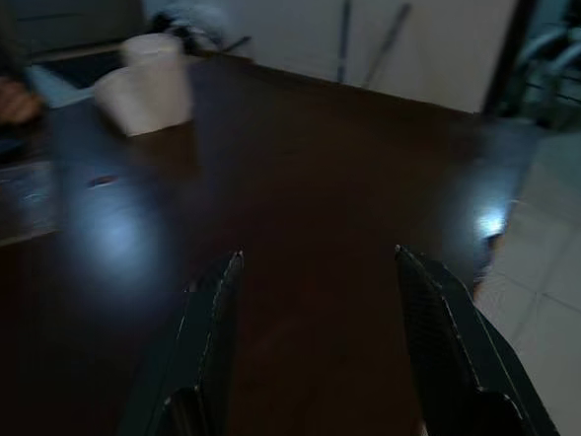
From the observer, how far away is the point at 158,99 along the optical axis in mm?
558

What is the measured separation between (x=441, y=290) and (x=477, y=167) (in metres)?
0.45

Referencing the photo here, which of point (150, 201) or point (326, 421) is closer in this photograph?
point (326, 421)

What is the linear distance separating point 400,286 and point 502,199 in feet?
1.23

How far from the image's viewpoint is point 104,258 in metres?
0.35

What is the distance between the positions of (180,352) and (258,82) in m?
0.74

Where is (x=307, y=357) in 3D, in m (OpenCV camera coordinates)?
(0.011, 0.093, 0.271)

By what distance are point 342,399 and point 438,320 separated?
18.8 centimetres

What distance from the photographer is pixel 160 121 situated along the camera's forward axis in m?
0.57

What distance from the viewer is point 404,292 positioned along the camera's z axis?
0.340ft

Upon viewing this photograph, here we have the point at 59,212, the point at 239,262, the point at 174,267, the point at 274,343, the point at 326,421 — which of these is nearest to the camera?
the point at 239,262

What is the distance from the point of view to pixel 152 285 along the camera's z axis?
32.6 cm

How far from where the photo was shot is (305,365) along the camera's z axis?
26.6 centimetres

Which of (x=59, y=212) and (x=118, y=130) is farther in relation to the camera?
(x=118, y=130)

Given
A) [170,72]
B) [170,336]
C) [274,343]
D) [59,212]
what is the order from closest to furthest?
[170,336] < [274,343] < [59,212] < [170,72]

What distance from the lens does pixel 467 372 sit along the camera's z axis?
2.74 inches

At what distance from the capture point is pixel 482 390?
0.215 ft

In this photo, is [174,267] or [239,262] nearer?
[239,262]

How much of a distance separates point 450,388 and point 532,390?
1.4 centimetres

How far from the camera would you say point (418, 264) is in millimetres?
97

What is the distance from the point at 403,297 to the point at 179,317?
0.186 ft

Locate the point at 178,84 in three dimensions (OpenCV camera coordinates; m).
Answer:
(-0.157, -0.186, 0.560)

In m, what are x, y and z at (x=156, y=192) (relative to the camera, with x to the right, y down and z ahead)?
(-0.146, -0.027, 0.441)
